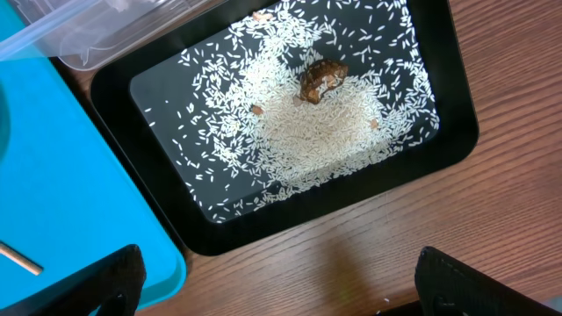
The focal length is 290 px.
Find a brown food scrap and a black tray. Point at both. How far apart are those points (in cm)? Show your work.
Brown food scrap: at (325, 75), depth ~ 23.0 cm
Black tray: at (212, 238), depth ~ 28.7 cm
Difference across the image ~ 18.2 cm
Depth difference = 28.7 - 23.0 = 5.7 cm
Total distance = sqrt(difference across the image**2 + depth difference**2) = sqrt(18.2**2 + 5.7**2) = 19.1 cm
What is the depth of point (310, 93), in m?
0.238
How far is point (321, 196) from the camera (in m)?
0.279
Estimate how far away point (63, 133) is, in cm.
27.1
